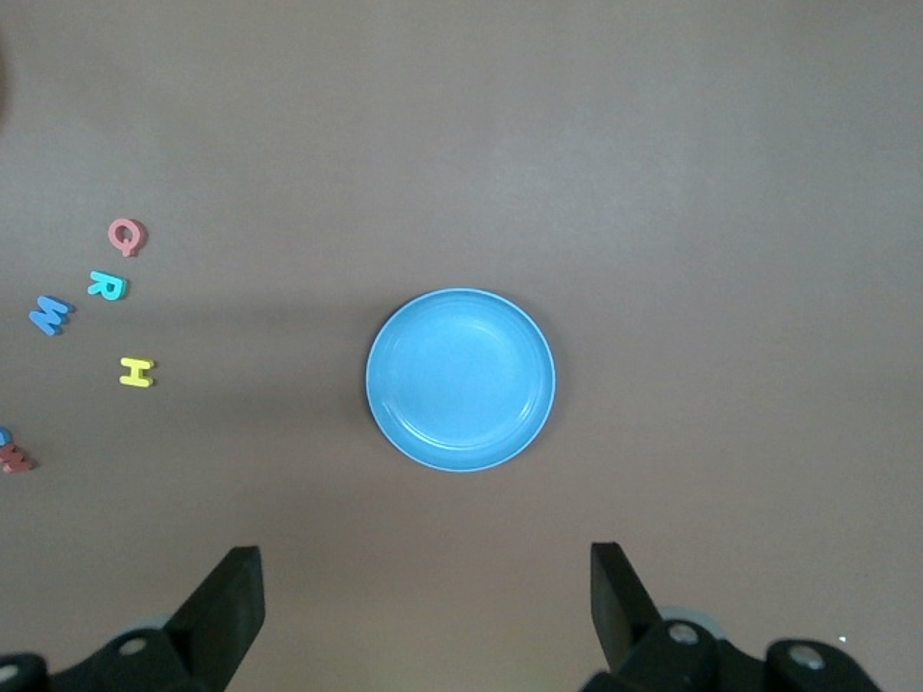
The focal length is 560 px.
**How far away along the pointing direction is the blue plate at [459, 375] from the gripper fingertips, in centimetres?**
43.2

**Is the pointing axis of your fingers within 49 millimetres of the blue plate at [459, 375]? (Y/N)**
Y.

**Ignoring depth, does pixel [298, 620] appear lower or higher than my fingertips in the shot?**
Lower.

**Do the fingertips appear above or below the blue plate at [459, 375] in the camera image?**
Below.

